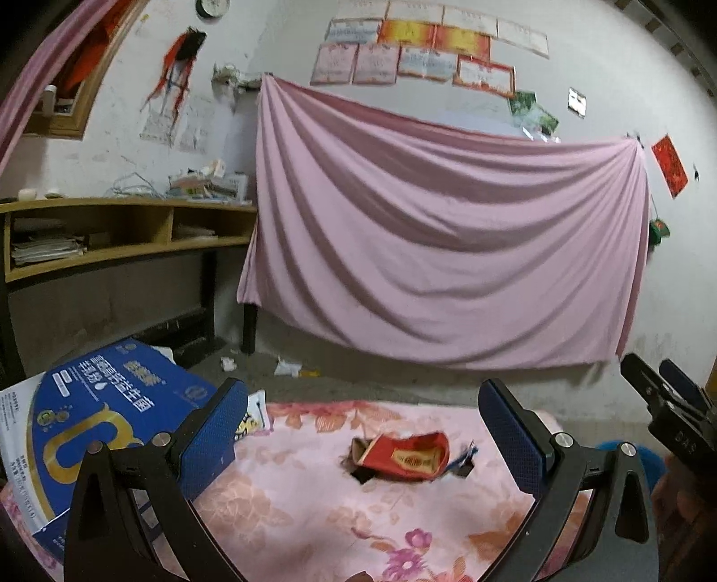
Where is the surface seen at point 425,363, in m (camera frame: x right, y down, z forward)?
(0.258, 0.242, 1.038)

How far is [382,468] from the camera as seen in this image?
197mm

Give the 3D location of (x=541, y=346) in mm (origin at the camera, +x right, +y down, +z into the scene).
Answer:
(747, 182, 945)

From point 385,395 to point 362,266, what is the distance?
581 mm

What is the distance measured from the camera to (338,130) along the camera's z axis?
0.941 metres

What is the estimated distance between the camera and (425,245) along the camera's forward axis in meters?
1.003

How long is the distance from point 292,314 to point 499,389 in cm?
103.9

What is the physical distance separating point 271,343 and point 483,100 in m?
1.491

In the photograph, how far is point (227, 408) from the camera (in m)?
0.084

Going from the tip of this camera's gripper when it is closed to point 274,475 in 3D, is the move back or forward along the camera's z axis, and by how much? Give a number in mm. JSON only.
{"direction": "forward", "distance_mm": 51}

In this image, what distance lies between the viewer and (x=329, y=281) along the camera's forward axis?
3.398 feet

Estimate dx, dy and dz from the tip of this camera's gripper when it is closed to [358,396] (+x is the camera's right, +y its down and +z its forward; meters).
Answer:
(-0.004, 0.373, 1.009)

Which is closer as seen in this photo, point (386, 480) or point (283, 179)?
point (386, 480)

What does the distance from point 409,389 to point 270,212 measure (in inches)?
38.17

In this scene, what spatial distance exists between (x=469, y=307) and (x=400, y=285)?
0.927 ft

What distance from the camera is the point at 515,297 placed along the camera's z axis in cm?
95.3

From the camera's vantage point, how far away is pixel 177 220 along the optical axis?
30.52 inches

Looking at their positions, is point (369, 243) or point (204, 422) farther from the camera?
point (369, 243)

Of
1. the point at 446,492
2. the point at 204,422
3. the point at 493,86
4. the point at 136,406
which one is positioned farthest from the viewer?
the point at 493,86

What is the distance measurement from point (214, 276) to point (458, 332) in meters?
1.175

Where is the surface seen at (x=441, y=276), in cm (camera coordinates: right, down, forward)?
(30.7, -9.5, 100.2)

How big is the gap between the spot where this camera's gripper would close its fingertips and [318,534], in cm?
12.6

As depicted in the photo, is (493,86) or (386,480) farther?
(493,86)

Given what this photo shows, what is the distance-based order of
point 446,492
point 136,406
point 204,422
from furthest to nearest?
point 446,492 → point 136,406 → point 204,422

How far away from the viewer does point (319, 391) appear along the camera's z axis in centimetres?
111.9

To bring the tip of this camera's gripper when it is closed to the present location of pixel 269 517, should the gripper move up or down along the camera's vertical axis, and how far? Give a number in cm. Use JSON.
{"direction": "down", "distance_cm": 11.5}

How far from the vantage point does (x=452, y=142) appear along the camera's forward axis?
877 millimetres
